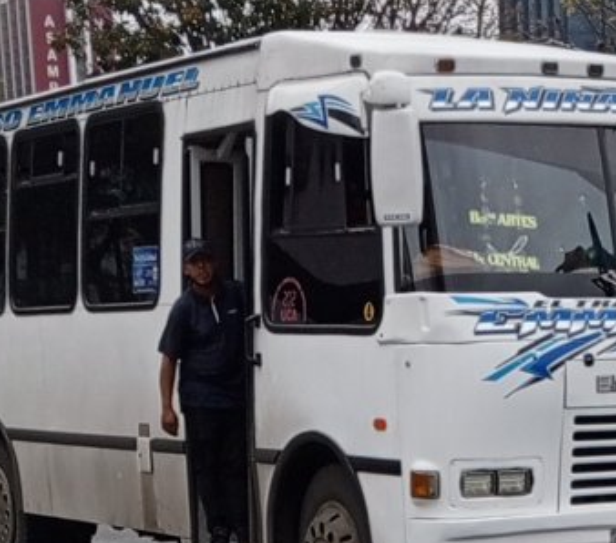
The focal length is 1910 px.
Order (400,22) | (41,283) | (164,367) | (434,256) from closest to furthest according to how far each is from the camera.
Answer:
(434,256)
(164,367)
(41,283)
(400,22)

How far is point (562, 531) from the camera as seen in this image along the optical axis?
29.2 feet

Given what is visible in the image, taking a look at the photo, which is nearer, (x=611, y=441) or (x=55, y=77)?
(x=611, y=441)

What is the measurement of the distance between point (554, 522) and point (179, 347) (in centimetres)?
244

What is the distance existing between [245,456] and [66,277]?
235cm

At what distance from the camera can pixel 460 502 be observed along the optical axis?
8770 millimetres

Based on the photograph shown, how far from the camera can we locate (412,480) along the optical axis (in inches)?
346

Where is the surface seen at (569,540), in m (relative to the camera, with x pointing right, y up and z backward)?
(1.22, -1.26, -8.90)

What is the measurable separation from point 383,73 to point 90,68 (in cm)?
3047

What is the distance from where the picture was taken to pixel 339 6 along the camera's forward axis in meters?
36.9

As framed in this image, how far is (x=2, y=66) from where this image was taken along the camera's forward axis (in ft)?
212

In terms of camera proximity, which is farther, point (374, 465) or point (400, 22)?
point (400, 22)

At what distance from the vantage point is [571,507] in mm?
8951

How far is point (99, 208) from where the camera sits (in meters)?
11.7

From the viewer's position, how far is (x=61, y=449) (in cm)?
1220

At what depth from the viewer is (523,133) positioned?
30.2 ft

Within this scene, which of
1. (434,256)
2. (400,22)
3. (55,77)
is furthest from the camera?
(55,77)

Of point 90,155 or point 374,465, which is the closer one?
point 374,465

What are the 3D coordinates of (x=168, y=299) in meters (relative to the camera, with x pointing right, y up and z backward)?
(-0.79, -0.16, -10.81)

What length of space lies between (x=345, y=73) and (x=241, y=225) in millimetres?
1384

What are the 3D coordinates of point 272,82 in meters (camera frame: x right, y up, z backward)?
(-0.18, 0.97, -9.90)

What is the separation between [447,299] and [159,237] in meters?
2.65

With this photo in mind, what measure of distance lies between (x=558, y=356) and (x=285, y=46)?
7.28 ft
